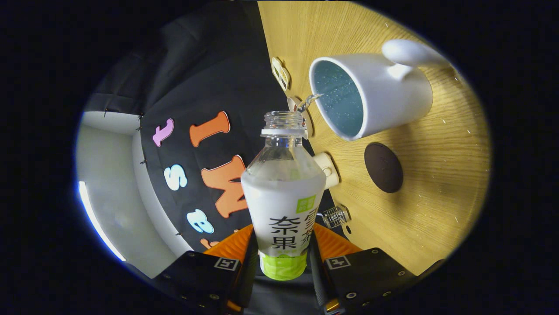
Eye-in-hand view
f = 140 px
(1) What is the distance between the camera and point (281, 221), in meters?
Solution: It's roughly 0.086 m from the lens.
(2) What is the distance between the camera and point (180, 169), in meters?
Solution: It's roughly 0.738 m from the lens.
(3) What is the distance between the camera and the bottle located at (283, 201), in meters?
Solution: It's roughly 0.080 m from the lens.
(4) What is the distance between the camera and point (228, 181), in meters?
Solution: It's roughly 0.713 m from the lens.
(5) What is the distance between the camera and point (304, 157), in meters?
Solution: It's roughly 0.092 m from the lens.
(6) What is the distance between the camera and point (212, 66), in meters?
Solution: It's roughly 0.691 m from the lens.
